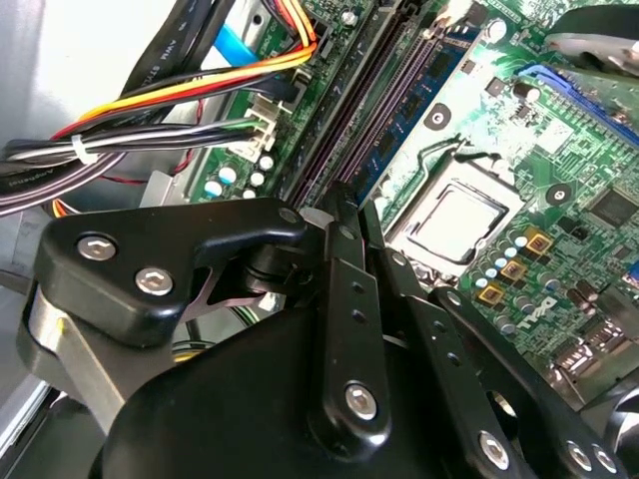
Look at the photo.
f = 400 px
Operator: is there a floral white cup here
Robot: nope
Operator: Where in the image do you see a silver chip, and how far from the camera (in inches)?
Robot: x=454, y=221, 8 inches
